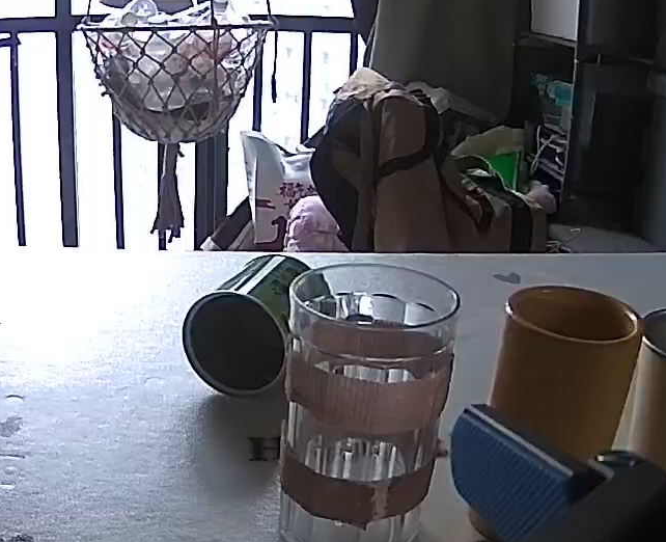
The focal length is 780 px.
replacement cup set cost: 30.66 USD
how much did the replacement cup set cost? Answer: The replacement cup set cost 30.66 USD.
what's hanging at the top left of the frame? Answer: A net basket with plastic bags in it
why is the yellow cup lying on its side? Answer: It isn't, the yellow cup is upright.
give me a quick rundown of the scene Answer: Several cups sit on a pale tabletop, including one lying on its side, and part of a blue and black gripper shows at the lower right. Behind the table are bags and other clutter, a hanging net basket and a bright window with dark bars.
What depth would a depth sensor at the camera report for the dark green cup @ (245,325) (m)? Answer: 0.473m
